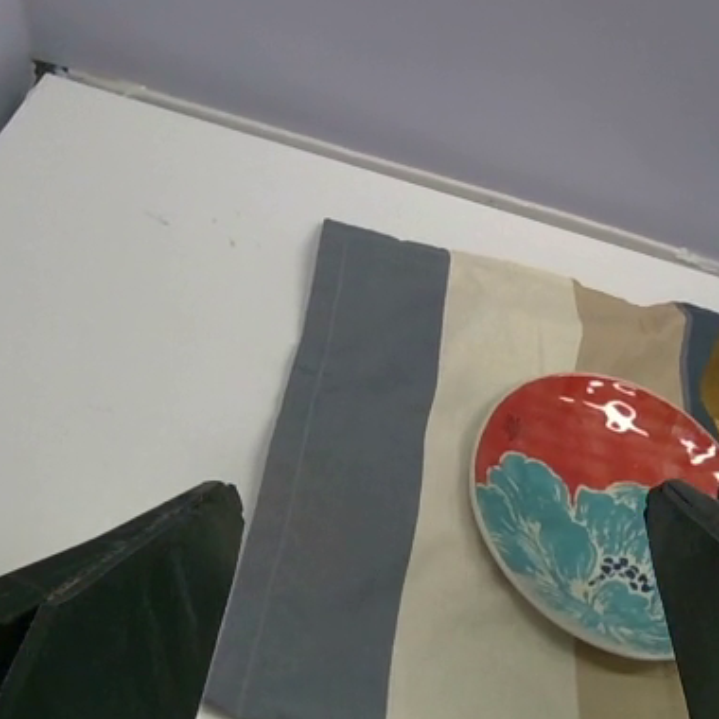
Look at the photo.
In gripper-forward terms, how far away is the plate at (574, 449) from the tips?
~23.4cm

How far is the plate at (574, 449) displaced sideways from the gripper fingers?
8.0cm to the right

